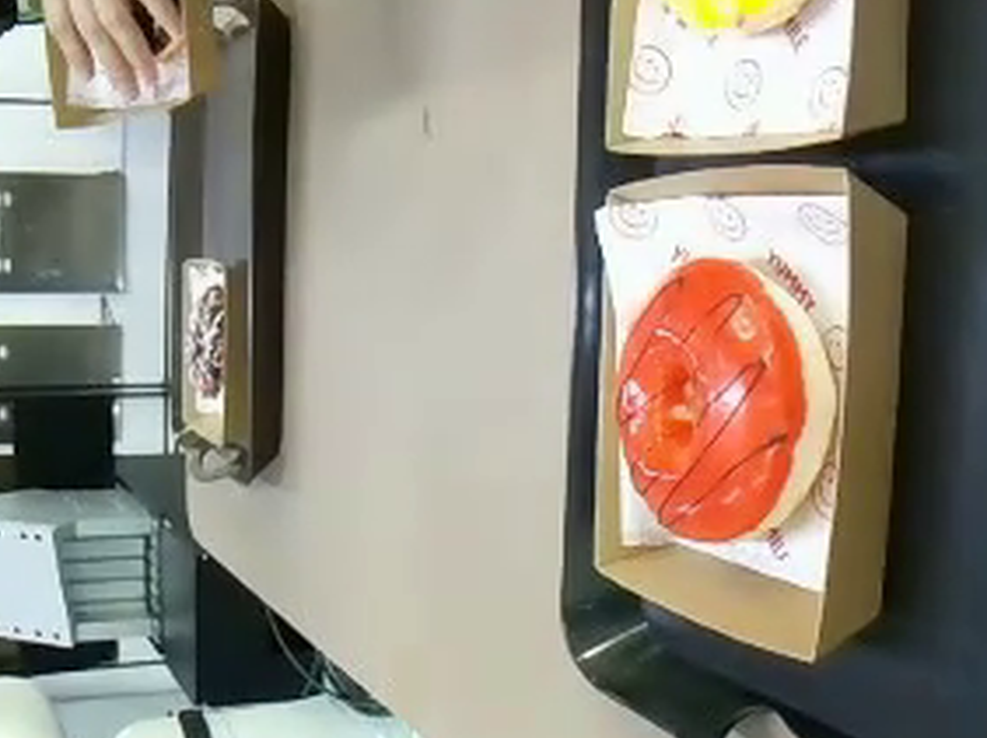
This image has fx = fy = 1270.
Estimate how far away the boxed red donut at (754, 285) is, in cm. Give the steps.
True size ≈ 15.2 cm
Edge pixels: (745, 641), (752, 165)
Size in pixels = √((752 − 745)² + (641 − 165)²) = 476 px
Depth = focal length × true size ÷ size in pixels = 1270 × 15.2 ÷ 476 = 40.6 cm
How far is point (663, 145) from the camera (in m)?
0.429
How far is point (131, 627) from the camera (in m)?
2.197
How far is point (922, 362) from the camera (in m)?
0.362
